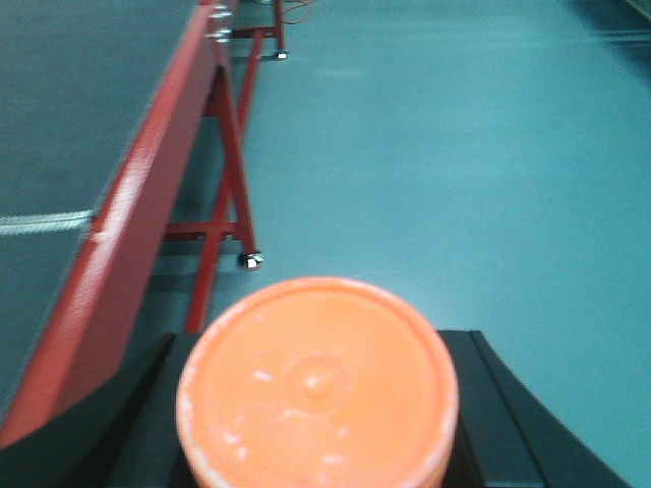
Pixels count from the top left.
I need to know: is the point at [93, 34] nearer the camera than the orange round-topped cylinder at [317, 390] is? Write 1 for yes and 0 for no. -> 0
